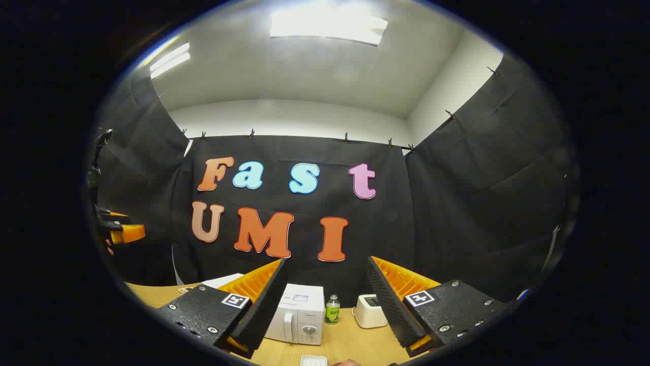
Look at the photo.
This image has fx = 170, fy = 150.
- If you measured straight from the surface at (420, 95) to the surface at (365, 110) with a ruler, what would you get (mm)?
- 936 millimetres
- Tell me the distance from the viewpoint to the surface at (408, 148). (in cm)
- 125.2 centimetres
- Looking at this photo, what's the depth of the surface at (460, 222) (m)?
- 0.611 metres
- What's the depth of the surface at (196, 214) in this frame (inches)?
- 30.7 inches
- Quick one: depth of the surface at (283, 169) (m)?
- 1.014 metres
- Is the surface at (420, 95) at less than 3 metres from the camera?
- yes
